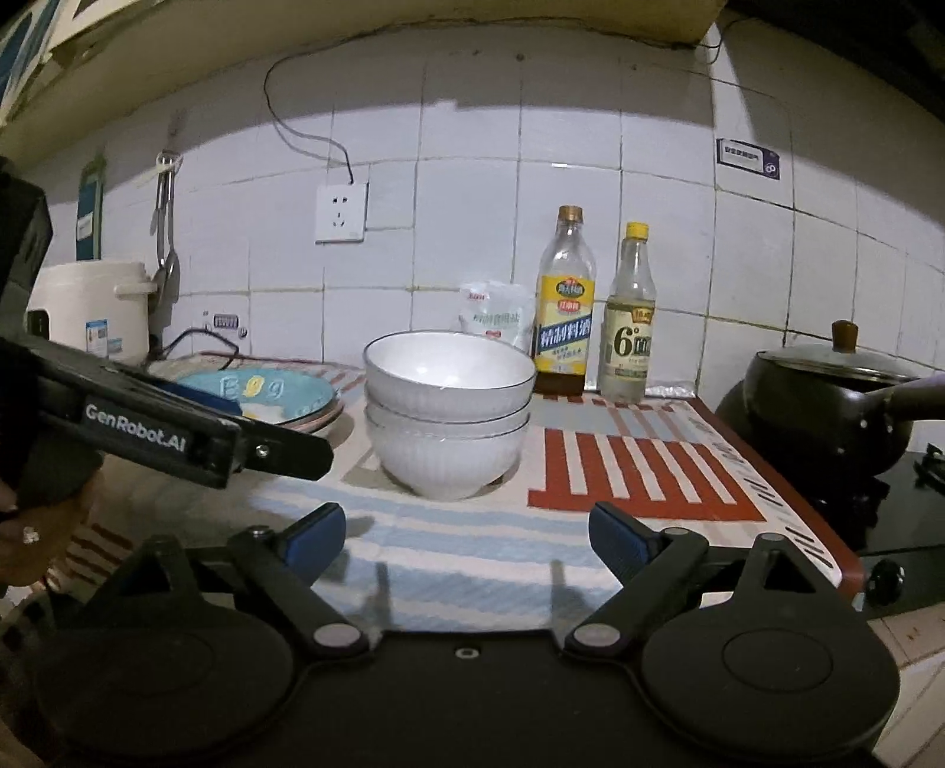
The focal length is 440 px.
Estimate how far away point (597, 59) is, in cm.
49.6
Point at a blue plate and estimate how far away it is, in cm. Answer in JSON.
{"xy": [273, 396], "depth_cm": 43.5}
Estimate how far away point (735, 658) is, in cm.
4.4
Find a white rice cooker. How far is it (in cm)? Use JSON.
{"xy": [93, 305], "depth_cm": 52.2}
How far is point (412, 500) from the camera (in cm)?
31.0
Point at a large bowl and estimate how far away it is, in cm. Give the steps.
Position in the image: (441, 468)
Edge pixels: (379, 458), (515, 460)
Apparent span = √((515 - 379)² + (460 - 458)²) = 136 px
True span ≈ 9.4 cm
Depth = focal length × true span / apparent span = 440 × 9.4 / 136 = 30.4 cm
